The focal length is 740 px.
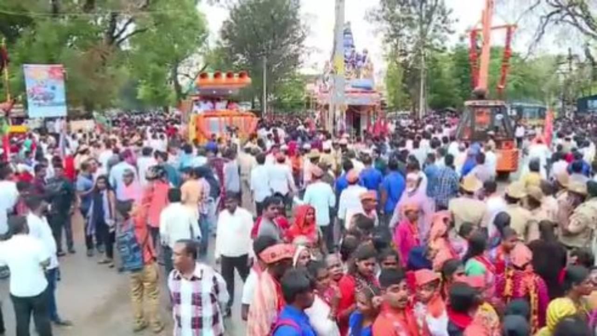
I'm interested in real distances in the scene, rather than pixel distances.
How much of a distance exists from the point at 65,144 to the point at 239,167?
6.17m

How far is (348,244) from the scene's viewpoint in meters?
6.30

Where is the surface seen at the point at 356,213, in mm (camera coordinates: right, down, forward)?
(703, 545, 8898)

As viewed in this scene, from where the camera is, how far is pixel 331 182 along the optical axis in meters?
11.0

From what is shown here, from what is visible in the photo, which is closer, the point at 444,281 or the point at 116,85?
the point at 444,281

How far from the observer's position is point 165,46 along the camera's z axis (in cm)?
3875

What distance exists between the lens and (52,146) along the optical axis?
18.5m

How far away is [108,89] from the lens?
113 ft

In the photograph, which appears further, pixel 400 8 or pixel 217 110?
pixel 400 8

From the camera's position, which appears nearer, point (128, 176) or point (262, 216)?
point (262, 216)

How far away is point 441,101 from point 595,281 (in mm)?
50461

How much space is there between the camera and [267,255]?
495 cm

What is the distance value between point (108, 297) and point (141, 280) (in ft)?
6.36

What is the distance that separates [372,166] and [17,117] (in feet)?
85.2

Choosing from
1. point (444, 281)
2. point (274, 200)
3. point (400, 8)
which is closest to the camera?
point (444, 281)

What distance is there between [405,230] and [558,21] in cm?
2520

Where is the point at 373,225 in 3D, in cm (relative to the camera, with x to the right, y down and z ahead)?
(75, 57, 729)

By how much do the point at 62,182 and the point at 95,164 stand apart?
1.12 metres

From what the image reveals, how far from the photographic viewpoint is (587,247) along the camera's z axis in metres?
6.79

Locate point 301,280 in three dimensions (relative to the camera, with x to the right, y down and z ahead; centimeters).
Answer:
(2, 66, 431)

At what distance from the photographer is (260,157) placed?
11.9m

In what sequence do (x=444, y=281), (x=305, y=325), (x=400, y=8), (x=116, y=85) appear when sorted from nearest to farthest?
(x=305, y=325), (x=444, y=281), (x=116, y=85), (x=400, y=8)

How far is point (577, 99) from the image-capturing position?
2047 inches
